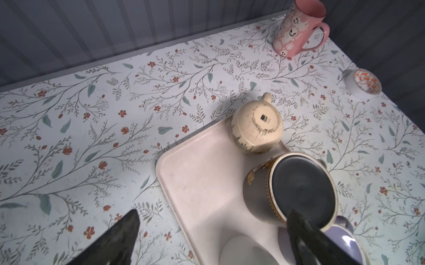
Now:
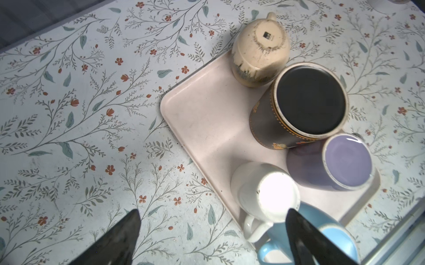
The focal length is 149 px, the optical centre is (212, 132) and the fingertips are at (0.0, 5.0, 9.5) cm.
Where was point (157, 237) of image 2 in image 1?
out of view
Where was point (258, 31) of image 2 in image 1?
[256, 114]
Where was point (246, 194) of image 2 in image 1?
out of view
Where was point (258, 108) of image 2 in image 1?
[253, 182]
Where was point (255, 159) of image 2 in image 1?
[247, 233]
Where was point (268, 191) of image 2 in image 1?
out of view
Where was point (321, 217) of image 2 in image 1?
out of view
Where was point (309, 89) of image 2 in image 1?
[301, 180]
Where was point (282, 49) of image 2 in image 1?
[277, 131]
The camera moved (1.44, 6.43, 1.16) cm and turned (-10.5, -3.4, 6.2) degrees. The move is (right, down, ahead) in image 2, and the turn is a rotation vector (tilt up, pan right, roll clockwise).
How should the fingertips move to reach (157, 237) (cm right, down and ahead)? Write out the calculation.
In image 1: out of view, so can't triangulate
Estimated depth ≈ 25.7 cm
Right of the camera ≈ -9.5 cm
Down from the camera ≈ 17.0 cm
Offset = (right, down, depth) − fingertips = (-9.5, 17.0, 25.7) − (0.0, 5.0, 9.5) = (-9.5, 12.0, 16.2) cm
Would the fingertips close on that exact spot? no
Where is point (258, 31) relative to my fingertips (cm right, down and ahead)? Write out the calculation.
In image 1: (256, 114)
Lens distortion: small, but non-square pixels can throw off triangulation
Estimated depth ≈ 23.9 cm
Right of the camera ≈ 7.4 cm
Down from the camera ≈ -15.1 cm
Offset = (right, down, depth) − fingertips = (7.4, -15.1, 23.9) − (0.0, 5.0, 9.5) = (7.4, -20.1, 14.4) cm
Would the fingertips close on that exact spot? no
